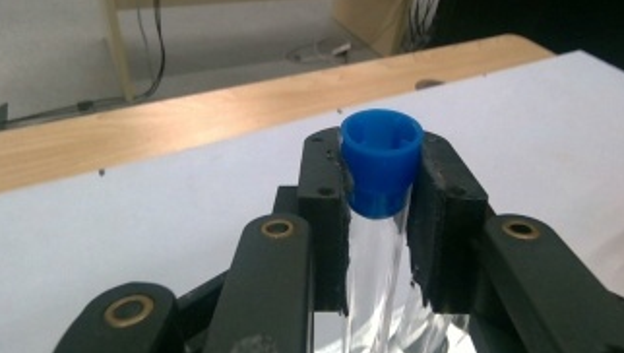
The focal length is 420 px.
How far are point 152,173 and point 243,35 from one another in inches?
72.46

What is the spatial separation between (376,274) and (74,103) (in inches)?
65.37

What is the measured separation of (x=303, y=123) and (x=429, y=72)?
21.7cm

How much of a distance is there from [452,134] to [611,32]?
3.239 feet

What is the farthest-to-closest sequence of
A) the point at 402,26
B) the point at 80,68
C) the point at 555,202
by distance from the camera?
the point at 402,26 > the point at 80,68 > the point at 555,202

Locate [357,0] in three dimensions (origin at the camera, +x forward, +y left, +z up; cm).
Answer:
(200.4, -22.3, 85.4)

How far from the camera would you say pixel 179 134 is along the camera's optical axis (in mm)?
368

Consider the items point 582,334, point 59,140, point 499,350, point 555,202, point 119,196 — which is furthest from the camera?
point 59,140

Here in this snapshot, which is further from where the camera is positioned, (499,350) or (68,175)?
(68,175)

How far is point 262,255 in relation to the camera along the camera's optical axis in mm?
66

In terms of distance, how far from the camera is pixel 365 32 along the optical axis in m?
2.036

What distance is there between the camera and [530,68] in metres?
0.491

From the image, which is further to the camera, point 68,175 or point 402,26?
point 402,26

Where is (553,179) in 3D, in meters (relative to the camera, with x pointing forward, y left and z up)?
(0.340, -0.200, -0.002)

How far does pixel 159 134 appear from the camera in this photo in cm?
36.5

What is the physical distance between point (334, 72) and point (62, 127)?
0.276 m

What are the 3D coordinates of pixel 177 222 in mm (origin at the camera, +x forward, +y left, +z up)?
(272, 85, -29)

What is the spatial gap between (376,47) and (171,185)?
6.054 feet

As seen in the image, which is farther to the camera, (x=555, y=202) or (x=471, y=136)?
(x=471, y=136)

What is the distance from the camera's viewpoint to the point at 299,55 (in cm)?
190.6

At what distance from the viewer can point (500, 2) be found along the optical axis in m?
1.312

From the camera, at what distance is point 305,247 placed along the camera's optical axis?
6.8 cm

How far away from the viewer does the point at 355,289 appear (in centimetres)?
10.4
